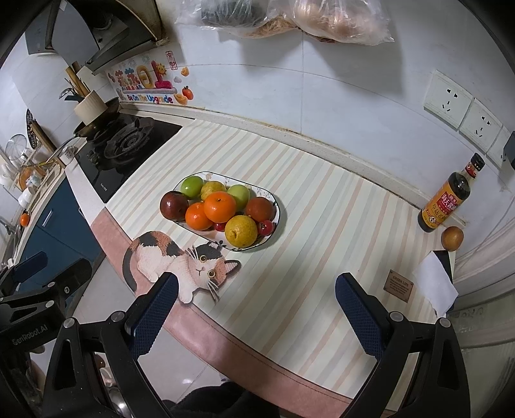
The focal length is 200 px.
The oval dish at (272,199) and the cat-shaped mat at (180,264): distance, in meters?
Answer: Approximately 0.244 m.
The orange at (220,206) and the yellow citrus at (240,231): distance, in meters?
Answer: Approximately 0.059 m.
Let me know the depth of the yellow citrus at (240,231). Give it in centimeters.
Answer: Approximately 35.3 cm.
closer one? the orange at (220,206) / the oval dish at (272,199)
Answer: The orange.
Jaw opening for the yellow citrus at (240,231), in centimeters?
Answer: Approximately 6.1 cm.
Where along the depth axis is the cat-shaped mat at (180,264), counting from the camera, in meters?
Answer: Approximately 0.406 m.
